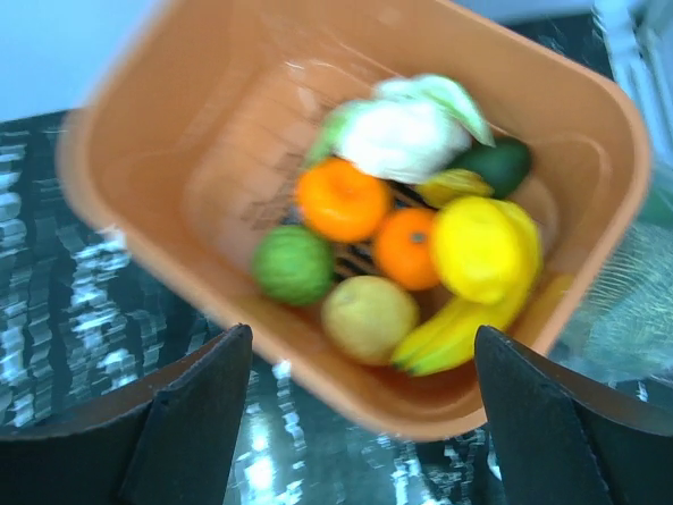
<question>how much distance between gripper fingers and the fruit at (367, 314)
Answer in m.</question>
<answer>0.212m</answer>
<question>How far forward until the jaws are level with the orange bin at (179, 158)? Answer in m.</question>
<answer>0.294m</answer>
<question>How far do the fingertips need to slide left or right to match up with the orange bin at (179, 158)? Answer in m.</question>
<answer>0.184m left</answer>
